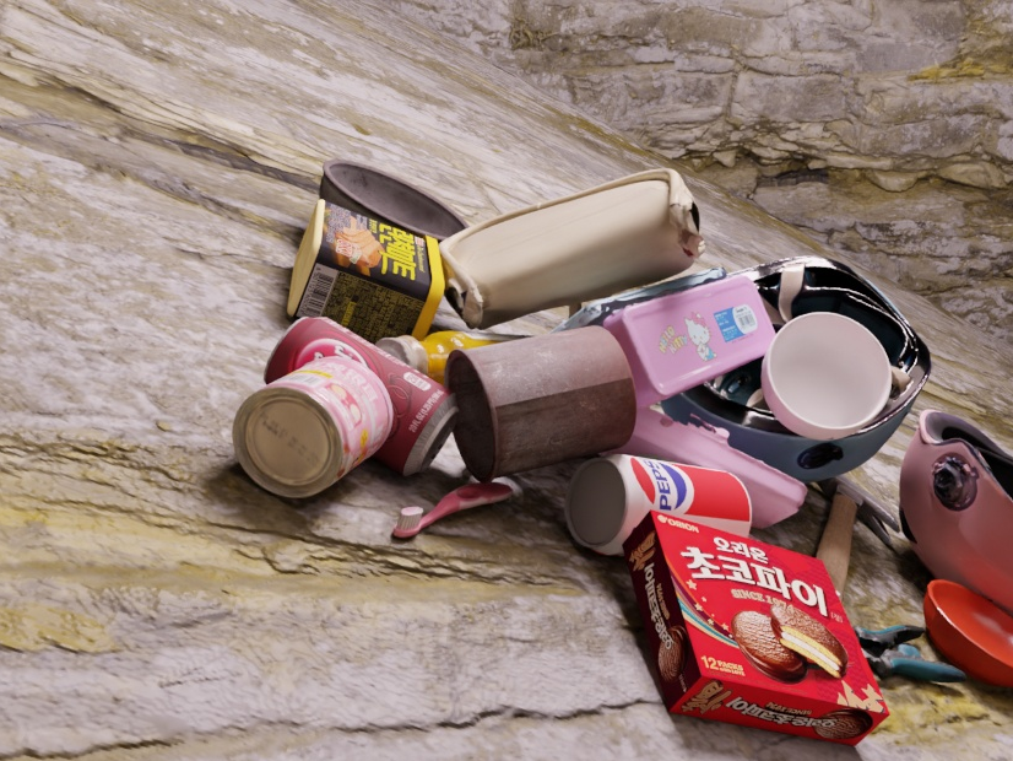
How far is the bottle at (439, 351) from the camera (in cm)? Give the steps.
Edges: (388, 353), (526, 336)
Real span across the view ≈ 10.9 cm
Apparent span = √((526 − 388)² + (353 − 336)²) = 139 px
Focal length ≈ 1130 px
Distance = focal length × real span ÷ apparent span = 1130 × 10.9 ÷ 139 = 88.6 cm
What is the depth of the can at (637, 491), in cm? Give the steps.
Edges: (565, 517), (747, 491)
Real span across the view ≈ 13.3 cm
Apparent span = √((747 − 565)² + (517 − 491)²) = 184 px
Distance = focal length × real span ÷ apparent span = 1130 × 13.3 ÷ 184 = 81.7 cm
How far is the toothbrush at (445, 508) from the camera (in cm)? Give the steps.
Edges: (391, 534), (515, 484)
Real span across the view ≈ 8.6 cm
Apparent span = √((515 − 391)² + (534 − 484)²) = 134 px
Distance = focal length × real span ÷ apparent span = 1130 × 8.6 ÷ 134 = 72.5 cm
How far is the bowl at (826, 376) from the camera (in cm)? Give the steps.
Edges: (760, 375), (891, 375)
Real span across the view ≈ 10.8 cm
Apparent span = 891 − 760 = 131 px
Distance = focal length × real span ÷ apparent span = 1130 × 10.8 ÷ 131 = 93.2 cm
